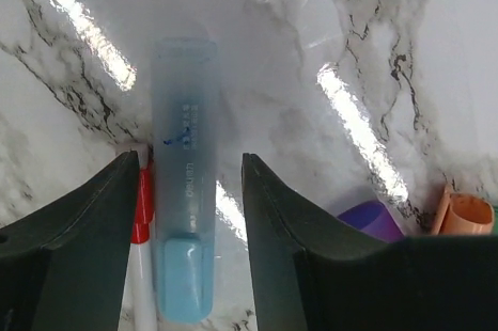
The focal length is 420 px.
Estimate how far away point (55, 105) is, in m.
0.159
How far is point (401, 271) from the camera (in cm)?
3.3
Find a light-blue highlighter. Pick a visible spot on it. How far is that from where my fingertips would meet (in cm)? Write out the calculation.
Where the fingertips would meet: pixel (190, 164), depth ≈ 14.9 cm
Light-blue highlighter: pixel (185, 69), depth ≈ 15.0 cm
Ahead = object depth - fingertip depth = 15.0 - 14.9 = 0.1 cm
Right of the fingertips ≈ -0.2 cm
Down from the fingertips ≈ -3.4 cm
Straight-line distance = √(ahead² + right² + down²) = √(0.1² + (-0.2)² + (-3.4)²) = 3.4 cm
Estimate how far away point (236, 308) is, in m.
0.190
